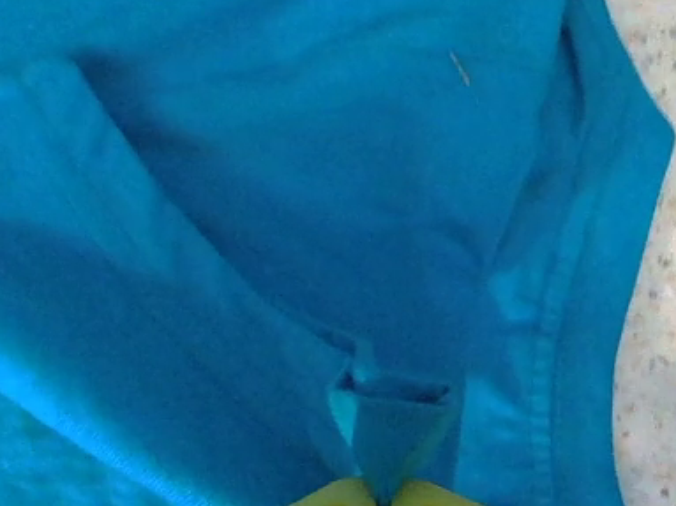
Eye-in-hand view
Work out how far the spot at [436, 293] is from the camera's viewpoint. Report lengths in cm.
17.1 centimeters
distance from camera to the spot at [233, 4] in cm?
19.2 centimeters
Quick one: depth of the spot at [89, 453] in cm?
17.1 centimeters
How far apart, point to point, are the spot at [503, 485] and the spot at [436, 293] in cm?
4.9 centimeters
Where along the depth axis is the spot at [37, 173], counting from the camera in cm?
18.0 centimeters
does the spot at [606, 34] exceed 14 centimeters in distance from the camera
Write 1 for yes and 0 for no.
1
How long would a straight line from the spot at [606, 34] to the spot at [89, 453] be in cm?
17.0 centimeters
